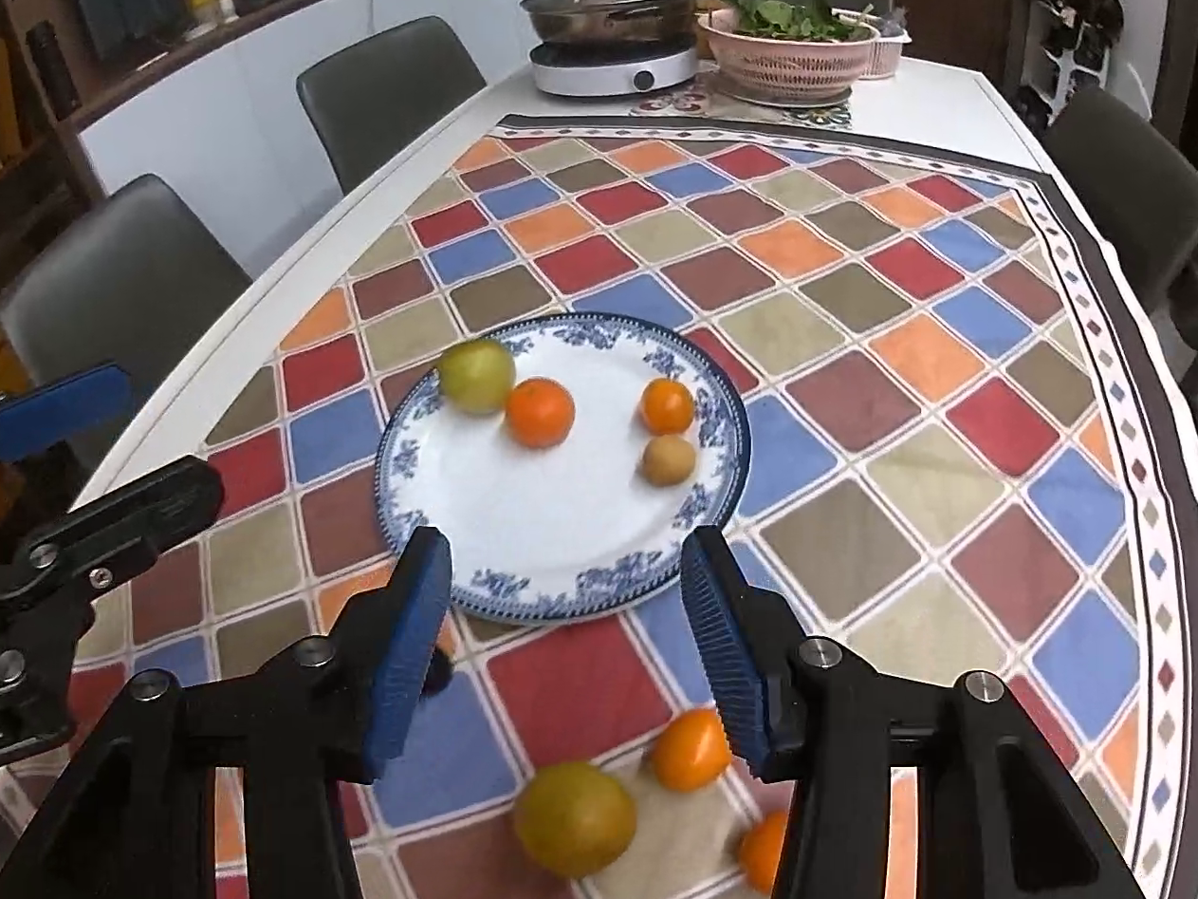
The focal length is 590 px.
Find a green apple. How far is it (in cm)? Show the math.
Position in the image: (477, 376)
Endpoints: (438, 386), (515, 370)
Size in the image = √((515 - 438)² + (386 - 370)²) = 79 px
Real size ≈ 4.8 cm
Distance = focal length · real size / size in the image = 590 · 4.8 / 79 = 35.8 cm
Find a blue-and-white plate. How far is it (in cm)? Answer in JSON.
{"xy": [539, 537], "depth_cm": 30.0}
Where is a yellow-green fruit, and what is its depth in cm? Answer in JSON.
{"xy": [574, 819], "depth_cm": 16.6}
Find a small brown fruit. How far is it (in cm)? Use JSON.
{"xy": [669, 461], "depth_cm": 30.0}
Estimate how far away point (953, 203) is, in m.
0.472
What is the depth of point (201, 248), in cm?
78.0
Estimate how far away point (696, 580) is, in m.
0.110
